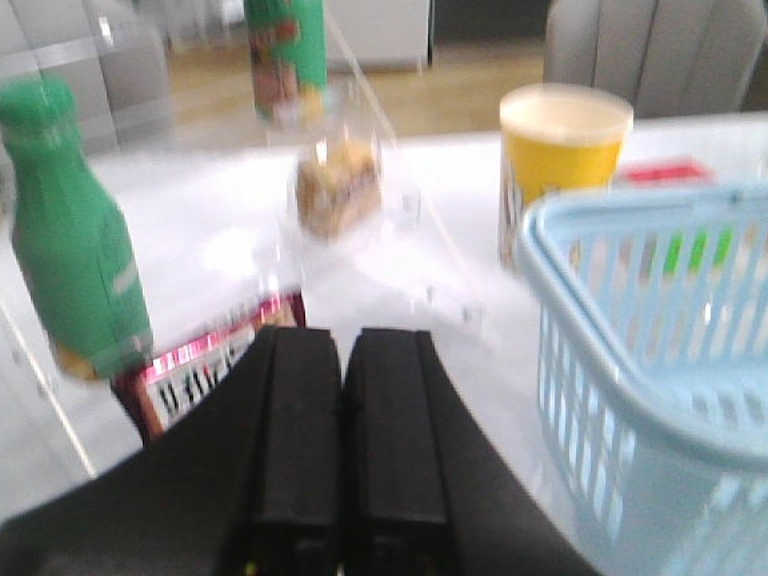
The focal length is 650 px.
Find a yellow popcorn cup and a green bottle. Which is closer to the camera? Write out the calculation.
Yellow popcorn cup: pixel (563, 130), depth ≈ 62.4 cm
Green bottle: pixel (71, 236), depth ≈ 38.0 cm
Compare the depths: 38.0 < 62.4
Closer to the camera: green bottle
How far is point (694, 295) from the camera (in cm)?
50.6
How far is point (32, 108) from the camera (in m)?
0.341
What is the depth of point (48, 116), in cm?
34.7
